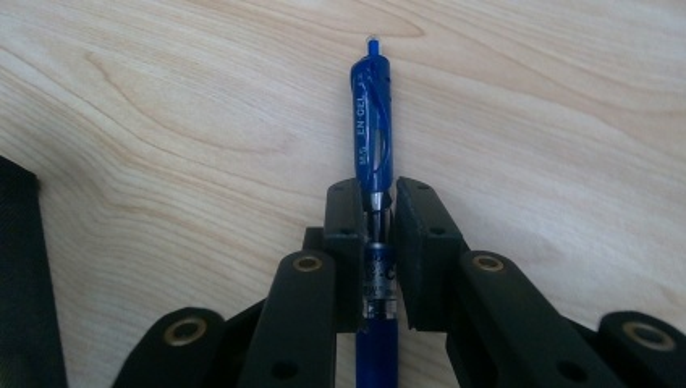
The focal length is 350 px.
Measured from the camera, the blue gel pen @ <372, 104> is 4 in away.
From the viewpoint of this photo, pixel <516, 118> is 5 in away.
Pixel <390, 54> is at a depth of 5 in.
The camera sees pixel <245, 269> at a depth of 4 in.
